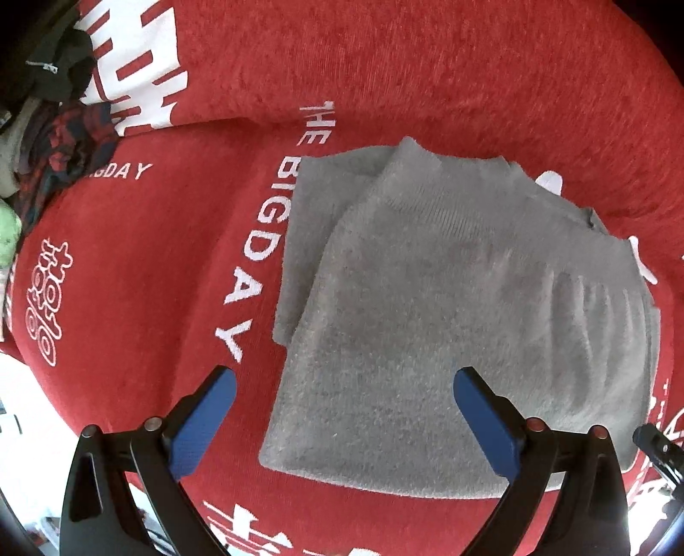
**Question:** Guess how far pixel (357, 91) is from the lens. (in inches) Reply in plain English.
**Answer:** From where the picture was taken, pixel (357, 91) is about 6.8 inches away.

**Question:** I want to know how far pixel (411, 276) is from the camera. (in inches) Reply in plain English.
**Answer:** Pixel (411, 276) sits 6.2 inches from the camera.

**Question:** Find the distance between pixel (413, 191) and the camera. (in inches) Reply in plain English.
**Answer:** The range from the camera to pixel (413, 191) is 6.6 inches.

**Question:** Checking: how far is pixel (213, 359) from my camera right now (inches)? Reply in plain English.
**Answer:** In this image, the depth of pixel (213, 359) is roughly 7.5 inches.

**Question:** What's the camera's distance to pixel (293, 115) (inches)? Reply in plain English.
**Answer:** The camera's distance to pixel (293, 115) comes out to 8.6 inches.

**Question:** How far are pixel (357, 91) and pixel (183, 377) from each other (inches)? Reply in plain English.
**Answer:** Pixel (357, 91) and pixel (183, 377) sit about 11.1 inches from each other.

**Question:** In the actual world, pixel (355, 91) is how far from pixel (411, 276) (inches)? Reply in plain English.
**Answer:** The estimated distance from pixel (411, 276) to pixel (355, 91) is 6.2 inches.

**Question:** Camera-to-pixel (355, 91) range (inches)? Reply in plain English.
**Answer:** The range from the camera to pixel (355, 91) is 6.9 inches.

